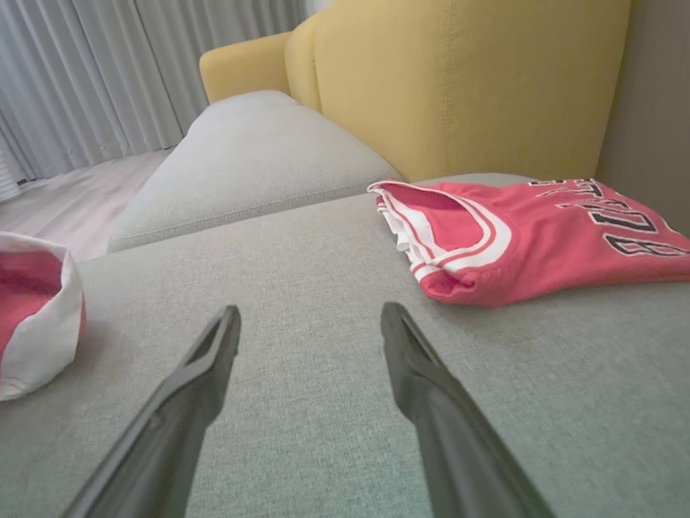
**Which one is deeper in the image, the spot at pixel (548, 160) or the spot at pixel (163, 102)?**
The spot at pixel (163, 102)

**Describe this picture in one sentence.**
A two-fingered gripper reaches over a grey sofa seat with a yellow back, where a folded red and white garment lies on the right and another red and white item is partly in view on the left.

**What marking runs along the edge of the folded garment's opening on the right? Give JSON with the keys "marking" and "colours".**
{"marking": "stripes", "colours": ["white", "red"]}

**Assess if the yellow backrest near (457, 73) is at a larger distance from the camera than the spot at pixel (121, 197).**
No

**Along the viewing direction, how far away is the spot at pixel (87, 64)? I need it in metres. Round it.**
3.0 m

**The spot at pixel (474, 201) — depth? I need it in metres. Round it.**
0.3 m

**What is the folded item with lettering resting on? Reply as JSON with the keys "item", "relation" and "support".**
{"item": "folded red garment", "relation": "on", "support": "grey sofa seat"}

